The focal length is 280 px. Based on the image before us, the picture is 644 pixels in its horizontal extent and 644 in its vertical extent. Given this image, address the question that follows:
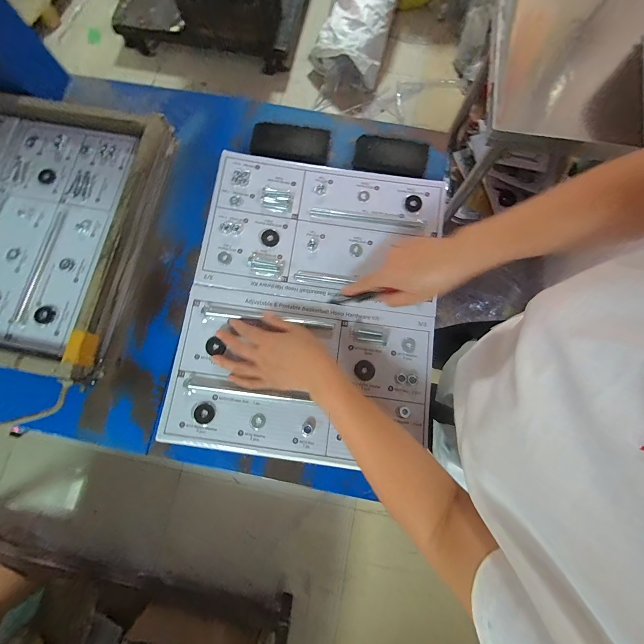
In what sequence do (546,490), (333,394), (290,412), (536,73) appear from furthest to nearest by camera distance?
(536,73) > (290,412) > (333,394) > (546,490)

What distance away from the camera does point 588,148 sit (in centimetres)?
74.3

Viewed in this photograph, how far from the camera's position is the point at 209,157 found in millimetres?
549

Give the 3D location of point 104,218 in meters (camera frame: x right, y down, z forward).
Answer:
(-0.388, -0.185, 0.500)

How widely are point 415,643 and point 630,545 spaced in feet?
6.332

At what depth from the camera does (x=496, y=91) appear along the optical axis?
77.9 centimetres

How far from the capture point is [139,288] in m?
0.493

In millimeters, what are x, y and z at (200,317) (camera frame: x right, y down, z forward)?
(-200, -7, 460)

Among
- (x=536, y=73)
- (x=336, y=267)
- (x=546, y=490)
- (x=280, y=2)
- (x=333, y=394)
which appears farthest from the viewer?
(x=280, y=2)

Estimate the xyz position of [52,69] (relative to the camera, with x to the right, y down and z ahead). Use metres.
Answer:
(-0.567, -0.531, 0.590)

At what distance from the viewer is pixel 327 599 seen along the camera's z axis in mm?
1323

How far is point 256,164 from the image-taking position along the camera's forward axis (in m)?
0.502

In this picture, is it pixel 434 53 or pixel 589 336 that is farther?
pixel 434 53

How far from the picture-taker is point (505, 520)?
22.8 cm

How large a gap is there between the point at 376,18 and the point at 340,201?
2.023 meters

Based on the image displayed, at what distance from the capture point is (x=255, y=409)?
434mm

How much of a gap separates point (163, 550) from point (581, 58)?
2.670 meters

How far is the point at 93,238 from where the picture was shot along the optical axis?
49.1 centimetres

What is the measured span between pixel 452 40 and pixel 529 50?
1.178 metres

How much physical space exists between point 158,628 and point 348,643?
0.856 m

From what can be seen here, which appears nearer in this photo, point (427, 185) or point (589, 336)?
point (589, 336)

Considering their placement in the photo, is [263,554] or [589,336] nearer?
[589,336]

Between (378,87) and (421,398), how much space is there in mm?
2130
